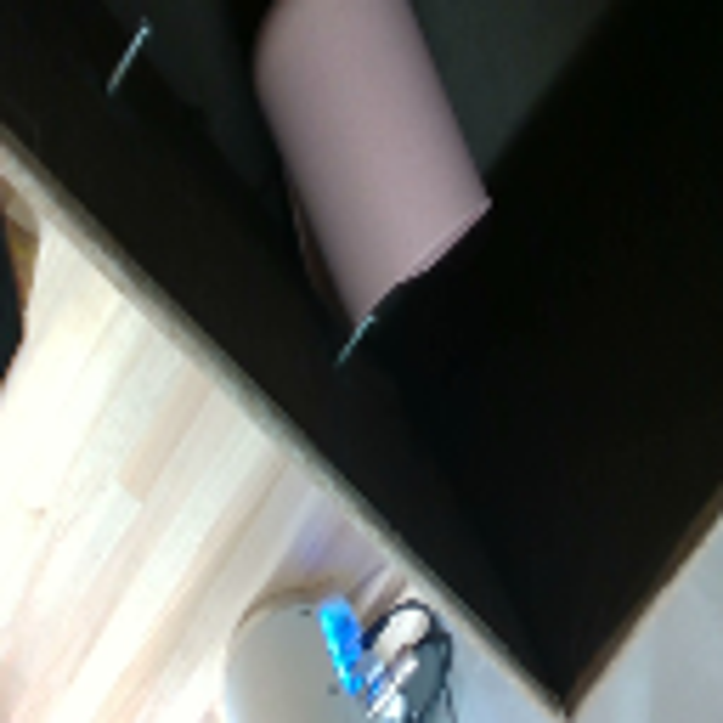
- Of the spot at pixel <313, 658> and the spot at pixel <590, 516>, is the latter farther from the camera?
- No
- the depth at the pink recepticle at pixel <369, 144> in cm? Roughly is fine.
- Around 30 centimetres
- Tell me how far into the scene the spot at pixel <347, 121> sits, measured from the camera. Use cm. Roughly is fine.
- Around 30 centimetres
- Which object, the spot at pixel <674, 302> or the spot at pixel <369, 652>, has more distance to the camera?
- The spot at pixel <369, 652>
